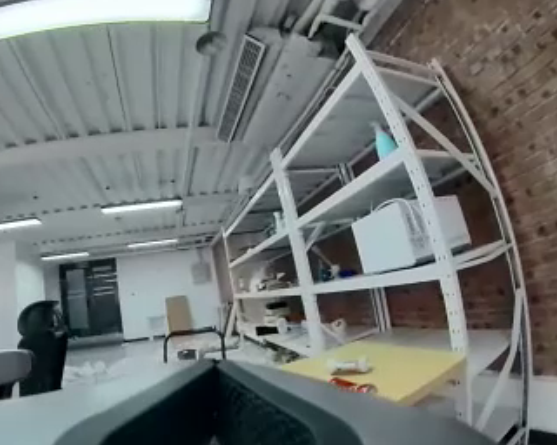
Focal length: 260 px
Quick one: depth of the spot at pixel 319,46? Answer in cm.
166 centimeters
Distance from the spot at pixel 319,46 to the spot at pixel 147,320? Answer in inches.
221 inches
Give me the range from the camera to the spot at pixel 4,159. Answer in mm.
1736 millimeters
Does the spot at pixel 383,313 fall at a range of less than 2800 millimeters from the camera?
yes
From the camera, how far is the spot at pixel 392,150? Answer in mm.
1016 millimeters
